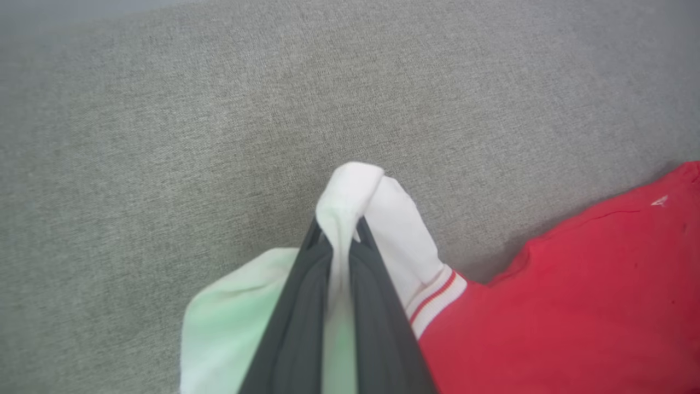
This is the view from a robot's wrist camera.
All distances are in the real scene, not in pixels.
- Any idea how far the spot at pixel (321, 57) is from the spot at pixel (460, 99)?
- About 11 cm.
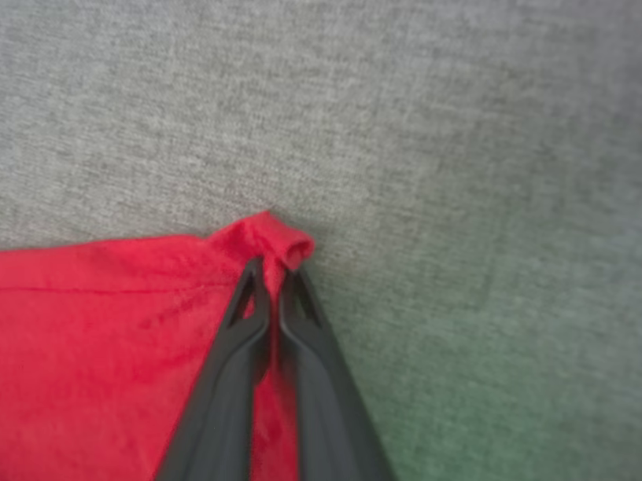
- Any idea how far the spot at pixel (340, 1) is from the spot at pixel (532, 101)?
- About 5 cm.
